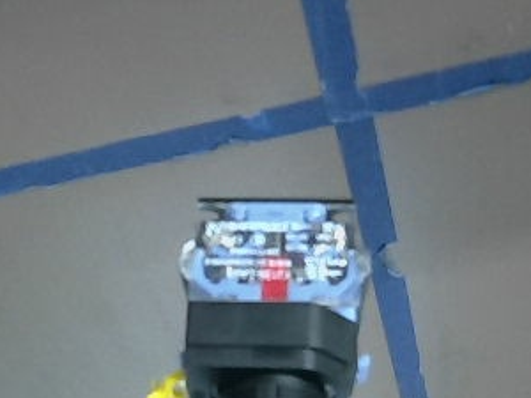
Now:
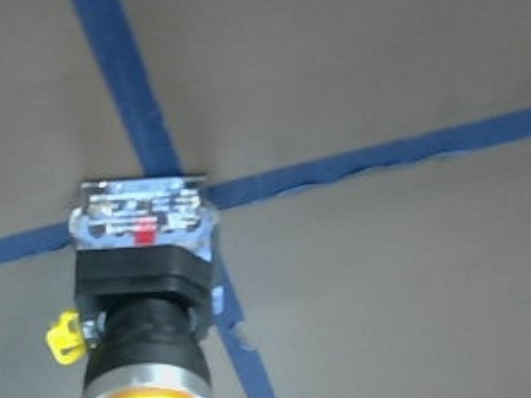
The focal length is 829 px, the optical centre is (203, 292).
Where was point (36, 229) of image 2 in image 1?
[192, 126]
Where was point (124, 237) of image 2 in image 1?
moved
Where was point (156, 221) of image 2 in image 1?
moved
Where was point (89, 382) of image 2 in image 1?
moved
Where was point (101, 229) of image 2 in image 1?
moved
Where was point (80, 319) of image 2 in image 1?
moved
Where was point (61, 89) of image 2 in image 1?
out of view
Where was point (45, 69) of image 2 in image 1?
out of view
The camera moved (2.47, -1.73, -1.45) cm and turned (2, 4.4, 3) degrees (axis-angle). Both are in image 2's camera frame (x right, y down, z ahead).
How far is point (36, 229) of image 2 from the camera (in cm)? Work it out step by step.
In image 1: (192, 126)
Lens distortion: small
With the camera's turn undone = (192, 126) rotated by (-2, -4.4, -3) degrees = (121, 158)
Shift in x = 121 - 36 = 85 px
Pixels from centre = 121 - 203 = -82 px
Depth = (focal length * move right - pixels from centre * move ahead) / shift = (829 * 2.47 - (-82) * (-1.45)) / 85 = (2047.63 - 118.9) / 85 = 1928.73 / 85 = 22.7 cm
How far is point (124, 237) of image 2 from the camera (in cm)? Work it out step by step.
In image 1: it moved, so can't triangulate
Depth by eye ≈ 19.6 cm
